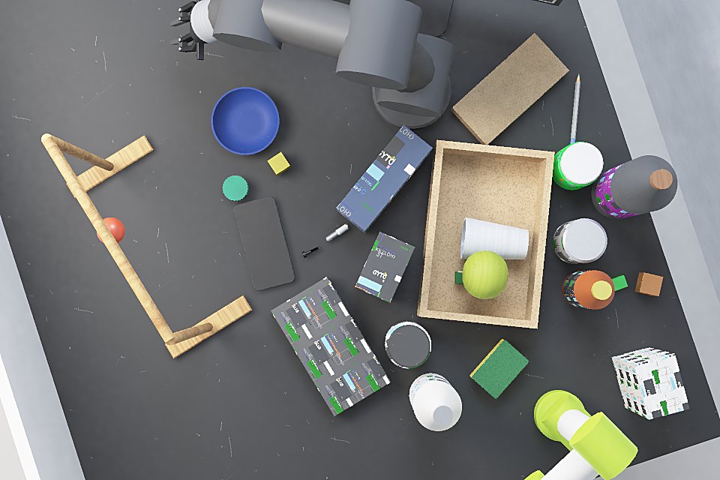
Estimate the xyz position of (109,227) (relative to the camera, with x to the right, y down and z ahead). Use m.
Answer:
(-0.357, -0.018, 1.653)

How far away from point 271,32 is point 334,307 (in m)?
0.520

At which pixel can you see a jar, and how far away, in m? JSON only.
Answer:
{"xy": [577, 166], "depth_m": 1.927}

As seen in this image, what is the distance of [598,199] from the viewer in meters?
1.977

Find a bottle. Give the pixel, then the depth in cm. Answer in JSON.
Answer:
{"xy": [435, 402], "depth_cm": 177.8}

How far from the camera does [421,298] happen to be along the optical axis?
195.1cm

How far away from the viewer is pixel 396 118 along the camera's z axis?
78.75 inches

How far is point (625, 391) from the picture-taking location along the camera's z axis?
1.984m

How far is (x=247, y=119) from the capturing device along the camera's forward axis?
6.665 feet

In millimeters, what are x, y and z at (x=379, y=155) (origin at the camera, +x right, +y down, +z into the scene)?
(32, -142, 1942)

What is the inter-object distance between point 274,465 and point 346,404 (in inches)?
6.72

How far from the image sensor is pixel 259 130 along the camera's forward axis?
2.031 metres

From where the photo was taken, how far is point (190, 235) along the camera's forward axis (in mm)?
2029

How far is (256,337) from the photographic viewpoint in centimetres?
202.4

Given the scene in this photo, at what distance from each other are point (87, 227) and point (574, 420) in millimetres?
898

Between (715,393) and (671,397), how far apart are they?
93.0cm
